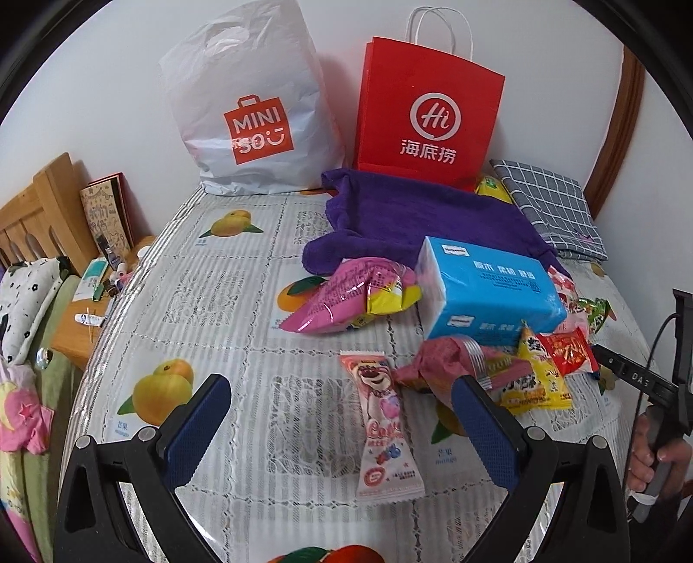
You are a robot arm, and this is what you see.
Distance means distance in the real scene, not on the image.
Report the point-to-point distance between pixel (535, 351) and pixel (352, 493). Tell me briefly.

About 18.0 cm.

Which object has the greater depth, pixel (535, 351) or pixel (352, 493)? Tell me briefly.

The more distant is pixel (535, 351).

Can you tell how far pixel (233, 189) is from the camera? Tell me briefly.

37.9 cm from the camera.

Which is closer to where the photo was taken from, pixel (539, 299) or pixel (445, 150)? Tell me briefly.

Should be pixel (539, 299).

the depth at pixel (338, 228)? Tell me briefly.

28.8 cm from the camera.

